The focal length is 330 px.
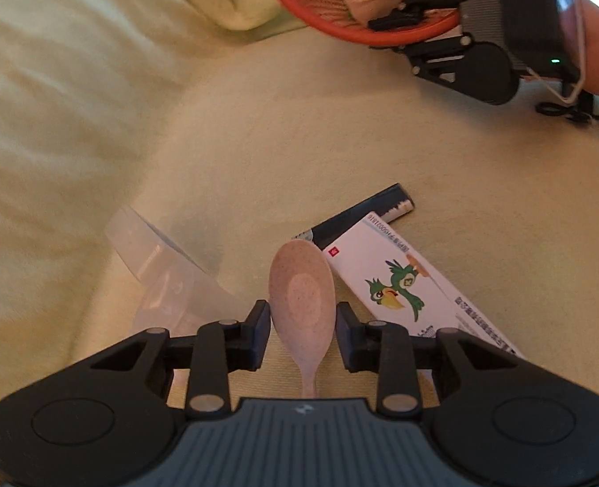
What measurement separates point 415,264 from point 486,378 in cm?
9.7

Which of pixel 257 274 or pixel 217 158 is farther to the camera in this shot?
pixel 217 158

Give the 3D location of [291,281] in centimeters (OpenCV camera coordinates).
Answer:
(-0.4, 1.8, 15.9)

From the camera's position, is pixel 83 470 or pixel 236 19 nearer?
pixel 83 470

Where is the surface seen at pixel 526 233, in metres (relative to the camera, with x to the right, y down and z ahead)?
(0.138, -0.005, 0.164)

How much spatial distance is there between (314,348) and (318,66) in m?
0.31

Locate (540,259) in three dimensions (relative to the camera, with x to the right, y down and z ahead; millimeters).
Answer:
(141, 11, 154)

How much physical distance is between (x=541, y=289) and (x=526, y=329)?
26 millimetres

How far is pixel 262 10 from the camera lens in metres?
0.40

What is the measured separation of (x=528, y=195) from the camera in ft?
0.57

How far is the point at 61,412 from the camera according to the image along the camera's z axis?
4.8 cm

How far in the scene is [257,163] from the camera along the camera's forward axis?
286mm

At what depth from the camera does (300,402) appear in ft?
0.21

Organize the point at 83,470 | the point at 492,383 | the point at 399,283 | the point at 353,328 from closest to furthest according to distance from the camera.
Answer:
the point at 83,470 → the point at 492,383 → the point at 353,328 → the point at 399,283

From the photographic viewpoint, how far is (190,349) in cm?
9.2

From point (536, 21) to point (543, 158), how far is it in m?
0.12

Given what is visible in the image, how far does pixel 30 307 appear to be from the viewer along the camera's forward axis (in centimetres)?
20.1

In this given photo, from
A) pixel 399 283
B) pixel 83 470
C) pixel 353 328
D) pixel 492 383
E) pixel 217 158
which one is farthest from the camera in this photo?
pixel 217 158

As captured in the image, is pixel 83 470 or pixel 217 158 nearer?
pixel 83 470

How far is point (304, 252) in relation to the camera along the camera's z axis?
16.1 centimetres

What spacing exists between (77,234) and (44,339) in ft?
0.34

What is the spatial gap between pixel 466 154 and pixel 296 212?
0.434ft

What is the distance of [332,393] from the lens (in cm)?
16.7
